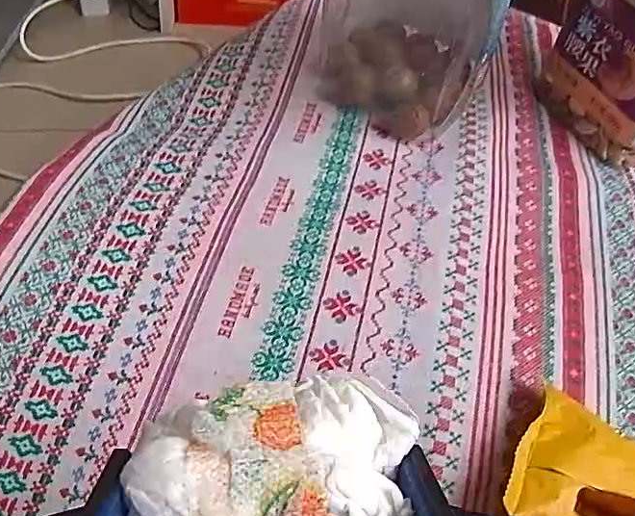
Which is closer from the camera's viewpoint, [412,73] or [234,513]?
[234,513]

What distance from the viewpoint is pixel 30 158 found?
682 mm

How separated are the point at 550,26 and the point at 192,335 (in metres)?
0.410

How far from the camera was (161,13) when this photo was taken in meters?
0.848

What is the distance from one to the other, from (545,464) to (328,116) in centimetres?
24.8

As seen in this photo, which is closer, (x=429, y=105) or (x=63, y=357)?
(x=63, y=357)

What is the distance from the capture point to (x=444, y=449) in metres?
0.247

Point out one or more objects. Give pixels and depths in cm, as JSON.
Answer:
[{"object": "patterned table", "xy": [472, 259], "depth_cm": 31.6}, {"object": "crumpled tissue wad", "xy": [270, 485], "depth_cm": 9.4}]

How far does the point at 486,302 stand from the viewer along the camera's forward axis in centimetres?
30.0

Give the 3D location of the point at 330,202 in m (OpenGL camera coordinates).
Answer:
(0.007, 0.031, -0.333)

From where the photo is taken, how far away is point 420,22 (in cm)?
30.6

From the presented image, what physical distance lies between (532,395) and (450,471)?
0.062 metres

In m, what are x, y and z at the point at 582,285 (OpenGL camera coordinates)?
(0.153, -0.013, -0.317)

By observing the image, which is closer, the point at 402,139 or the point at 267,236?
the point at 267,236

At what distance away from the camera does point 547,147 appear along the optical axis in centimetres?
38.3

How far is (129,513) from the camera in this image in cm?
9.5

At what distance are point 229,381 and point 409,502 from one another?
0.169m

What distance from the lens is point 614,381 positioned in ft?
0.925
